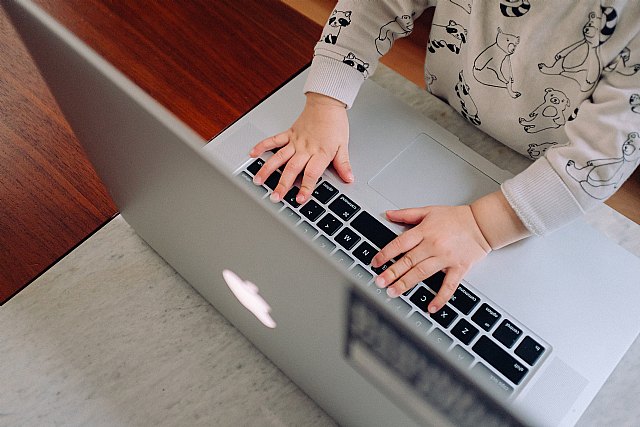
Question: Between the keyboard key @ column 500, row 359 and the laptop keyboard @ column 450, row 323, which object is physically bigger?
Answer: the laptop keyboard

Question: How far away from the viewer does the laptop keyboard @ column 450, row 323 sit (cm)?
Answer: 57.0 centimeters

